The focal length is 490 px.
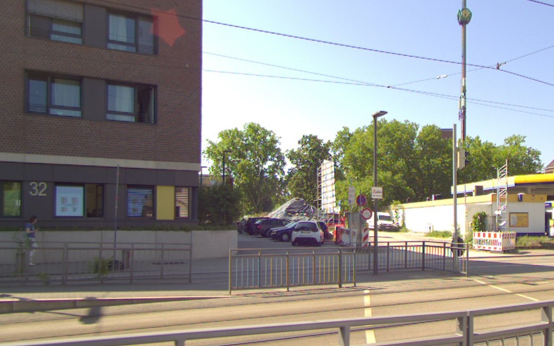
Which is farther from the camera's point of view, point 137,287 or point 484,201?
point 484,201

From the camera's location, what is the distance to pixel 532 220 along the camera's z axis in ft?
134

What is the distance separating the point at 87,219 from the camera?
2057cm

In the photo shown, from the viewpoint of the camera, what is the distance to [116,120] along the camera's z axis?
21.3 meters

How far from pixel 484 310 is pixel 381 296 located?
2.38m

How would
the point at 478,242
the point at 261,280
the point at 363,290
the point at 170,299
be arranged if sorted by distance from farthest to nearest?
1. the point at 478,242
2. the point at 261,280
3. the point at 363,290
4. the point at 170,299

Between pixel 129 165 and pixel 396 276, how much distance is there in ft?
42.7

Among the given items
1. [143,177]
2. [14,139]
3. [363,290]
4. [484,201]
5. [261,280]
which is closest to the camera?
[363,290]

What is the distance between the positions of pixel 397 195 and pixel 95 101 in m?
56.4

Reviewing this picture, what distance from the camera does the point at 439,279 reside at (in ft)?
41.2

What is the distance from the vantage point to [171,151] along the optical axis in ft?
72.2

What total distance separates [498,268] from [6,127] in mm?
18513

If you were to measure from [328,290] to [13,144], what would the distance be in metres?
14.8

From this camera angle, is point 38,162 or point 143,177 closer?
point 38,162

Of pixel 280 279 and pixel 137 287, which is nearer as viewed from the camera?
pixel 137 287

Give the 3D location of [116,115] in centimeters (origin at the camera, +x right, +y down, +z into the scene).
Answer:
(-677, -231, 2183)

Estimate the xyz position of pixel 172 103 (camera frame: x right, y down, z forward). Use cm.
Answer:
(-454, -287, 2224)

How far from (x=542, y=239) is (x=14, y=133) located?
29.7 metres

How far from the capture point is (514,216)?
40582mm

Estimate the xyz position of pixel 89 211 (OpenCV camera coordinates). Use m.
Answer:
(-8.38, 1.74, 22.80)

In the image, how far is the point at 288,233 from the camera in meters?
33.8

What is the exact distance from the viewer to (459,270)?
47.0 ft

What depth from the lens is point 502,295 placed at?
9.71 m
